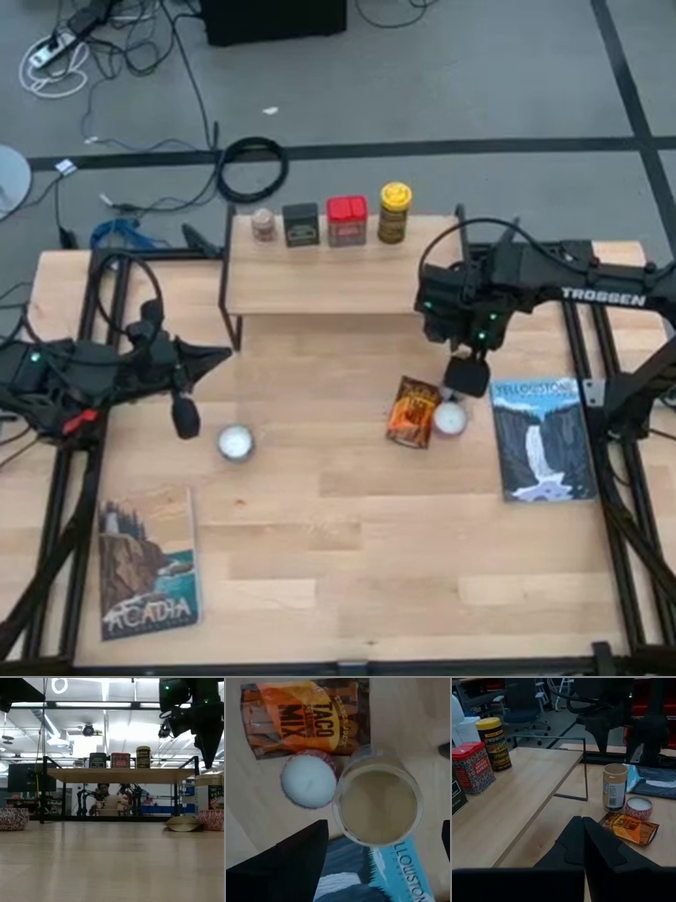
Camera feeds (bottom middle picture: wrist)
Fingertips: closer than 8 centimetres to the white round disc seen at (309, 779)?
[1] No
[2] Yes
[1]
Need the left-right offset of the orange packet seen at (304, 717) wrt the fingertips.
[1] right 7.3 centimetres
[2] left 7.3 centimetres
[2]
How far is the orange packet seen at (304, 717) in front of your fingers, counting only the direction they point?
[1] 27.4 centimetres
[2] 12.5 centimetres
[2]
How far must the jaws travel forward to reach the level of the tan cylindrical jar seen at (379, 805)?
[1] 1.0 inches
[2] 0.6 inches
[1]
